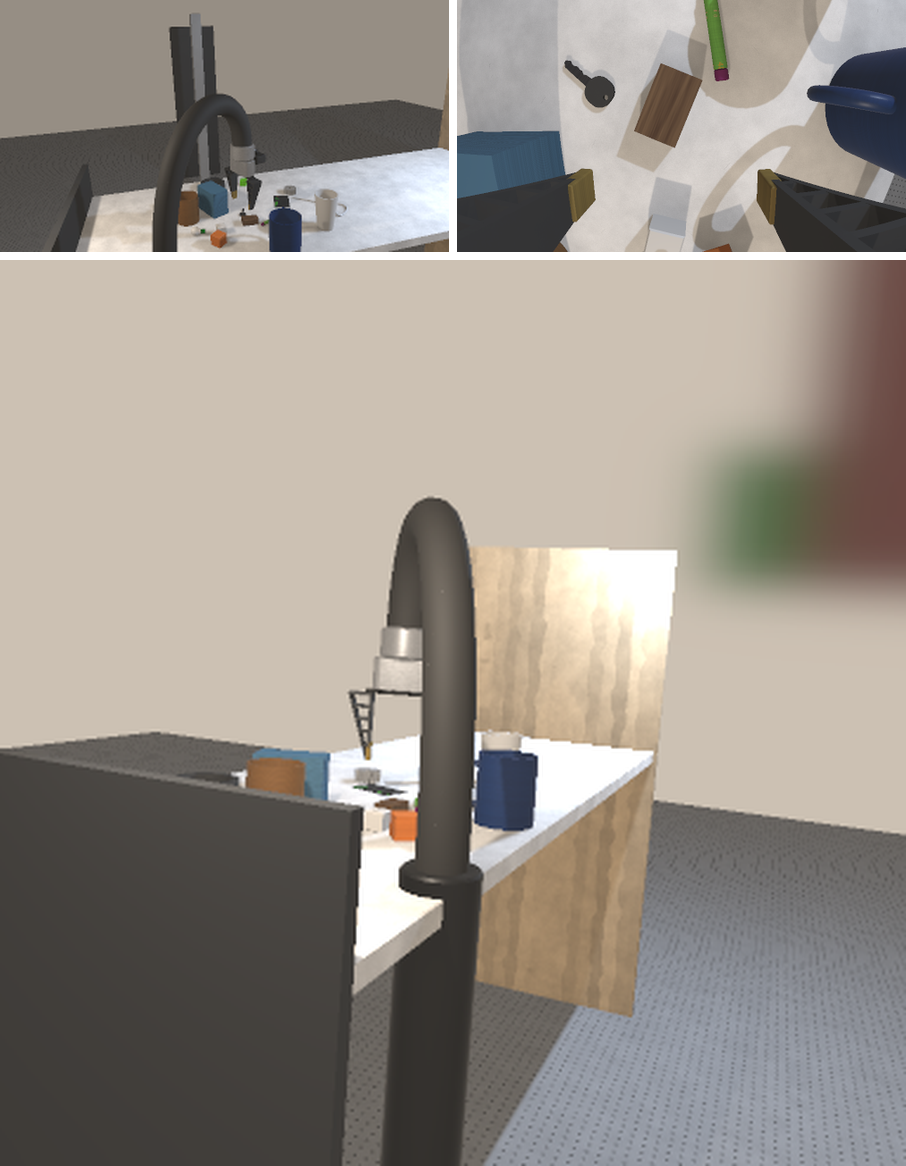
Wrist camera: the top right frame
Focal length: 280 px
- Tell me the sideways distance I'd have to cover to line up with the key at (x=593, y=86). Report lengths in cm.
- 6.7 cm left
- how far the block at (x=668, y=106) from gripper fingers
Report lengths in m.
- 0.073 m
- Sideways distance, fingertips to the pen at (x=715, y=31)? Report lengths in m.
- 0.024 m right
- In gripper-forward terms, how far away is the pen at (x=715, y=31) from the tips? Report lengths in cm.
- 7.0 cm
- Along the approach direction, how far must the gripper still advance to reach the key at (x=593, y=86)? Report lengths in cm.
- 7.8 cm
